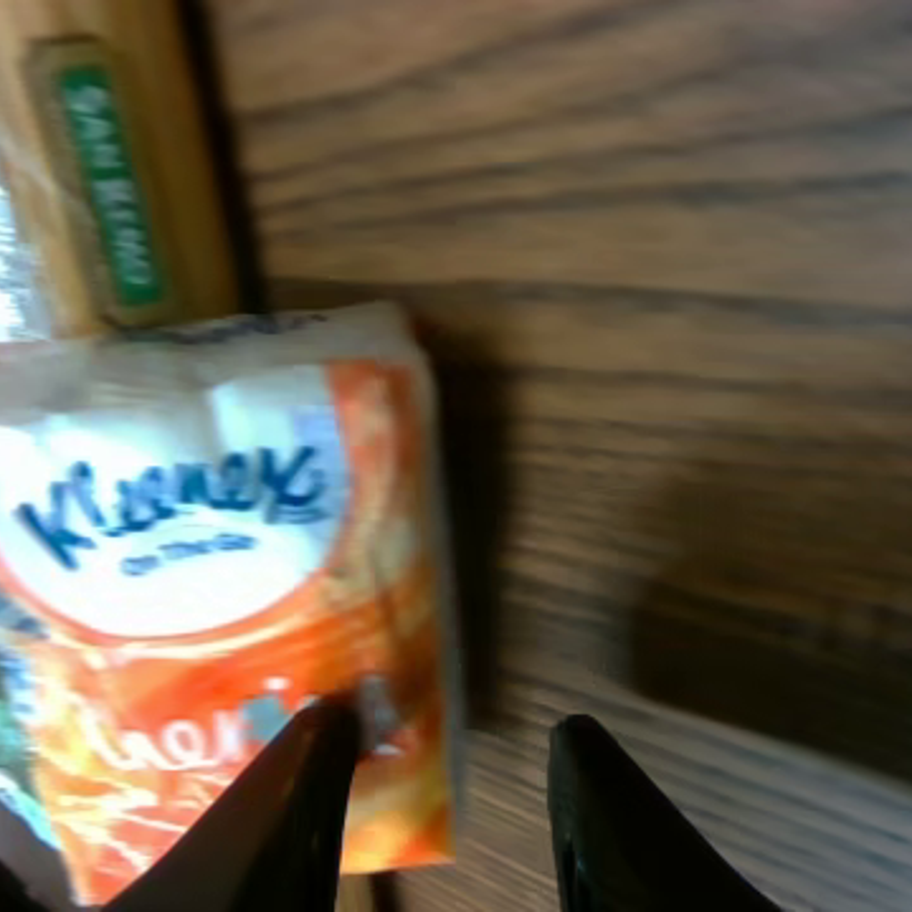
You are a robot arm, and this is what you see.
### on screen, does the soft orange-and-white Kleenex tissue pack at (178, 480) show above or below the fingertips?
above

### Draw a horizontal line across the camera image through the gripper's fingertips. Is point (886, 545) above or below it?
above

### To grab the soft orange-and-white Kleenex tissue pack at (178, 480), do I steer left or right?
left

